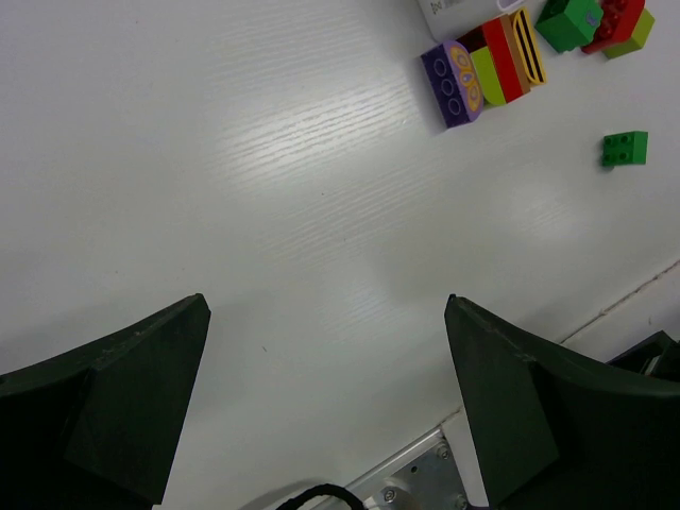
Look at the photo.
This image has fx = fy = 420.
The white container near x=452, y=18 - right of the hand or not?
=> yes
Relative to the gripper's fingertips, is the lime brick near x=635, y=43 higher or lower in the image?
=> higher
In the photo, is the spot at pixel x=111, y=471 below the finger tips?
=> yes
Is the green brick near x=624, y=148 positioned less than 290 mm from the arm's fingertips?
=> no
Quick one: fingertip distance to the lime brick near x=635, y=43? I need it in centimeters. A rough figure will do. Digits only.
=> 42
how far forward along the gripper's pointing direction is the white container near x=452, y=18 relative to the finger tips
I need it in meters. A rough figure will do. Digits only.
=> 0.25
